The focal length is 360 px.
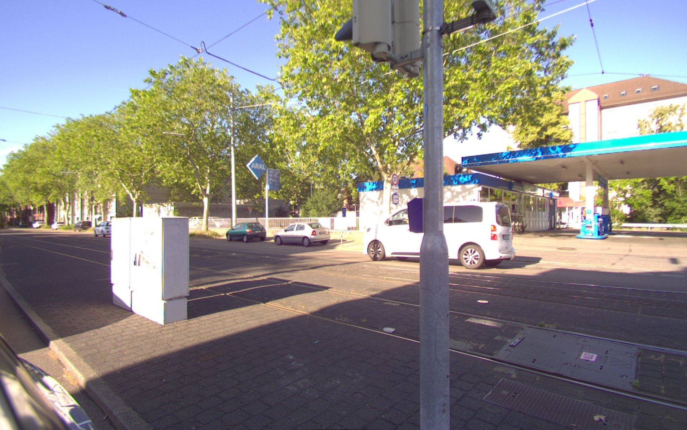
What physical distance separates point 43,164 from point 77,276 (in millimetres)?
67746

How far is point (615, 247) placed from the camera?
1600 cm

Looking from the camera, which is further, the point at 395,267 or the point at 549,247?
the point at 549,247

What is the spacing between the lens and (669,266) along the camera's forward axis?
1103 centimetres

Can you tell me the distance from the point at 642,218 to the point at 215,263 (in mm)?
50750

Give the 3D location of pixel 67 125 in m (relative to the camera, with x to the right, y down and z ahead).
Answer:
(-38.17, -12.04, 50.28)

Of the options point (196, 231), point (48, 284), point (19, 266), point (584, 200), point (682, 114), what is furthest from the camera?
point (584, 200)

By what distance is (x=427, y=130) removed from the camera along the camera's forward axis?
6.03 feet

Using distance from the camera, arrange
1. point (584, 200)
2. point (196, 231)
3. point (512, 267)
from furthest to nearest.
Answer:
1. point (584, 200)
2. point (196, 231)
3. point (512, 267)

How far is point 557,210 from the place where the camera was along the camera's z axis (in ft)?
136

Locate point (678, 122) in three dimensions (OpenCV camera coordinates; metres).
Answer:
(40.09, -10.44, 42.03)

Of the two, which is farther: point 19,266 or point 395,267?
point 19,266

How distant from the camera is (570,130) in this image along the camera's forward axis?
5039 centimetres

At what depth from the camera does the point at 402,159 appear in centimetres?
2135

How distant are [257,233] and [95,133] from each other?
26.7 m

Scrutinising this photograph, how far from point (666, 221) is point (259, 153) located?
48.1 meters

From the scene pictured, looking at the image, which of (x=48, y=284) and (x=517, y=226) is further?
(x=517, y=226)

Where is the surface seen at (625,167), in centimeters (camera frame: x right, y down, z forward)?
(1928, -302, 2396)

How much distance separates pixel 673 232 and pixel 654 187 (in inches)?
385

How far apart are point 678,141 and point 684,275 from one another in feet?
36.2

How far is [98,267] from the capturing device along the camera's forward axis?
1085 cm

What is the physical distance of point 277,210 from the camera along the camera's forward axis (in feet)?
181

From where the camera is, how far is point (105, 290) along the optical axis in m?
6.98
